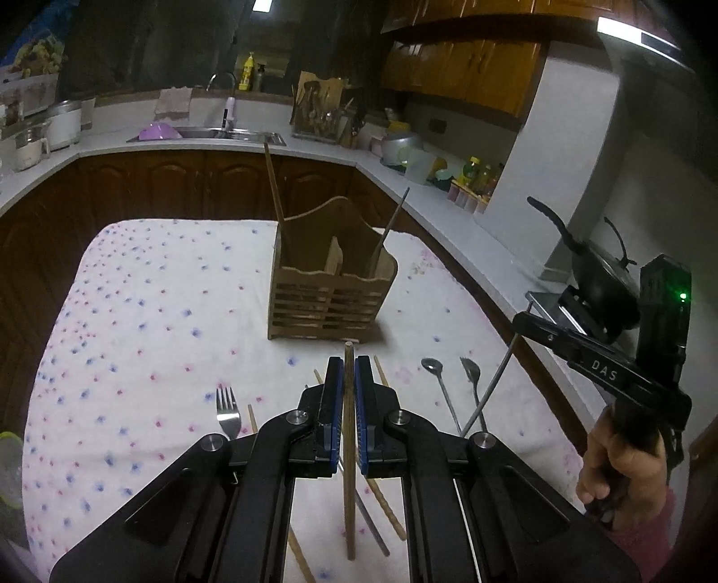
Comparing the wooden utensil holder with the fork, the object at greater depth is the wooden utensil holder.
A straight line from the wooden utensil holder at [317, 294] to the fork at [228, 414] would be 17.4cm long.
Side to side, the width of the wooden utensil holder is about 14.9cm.
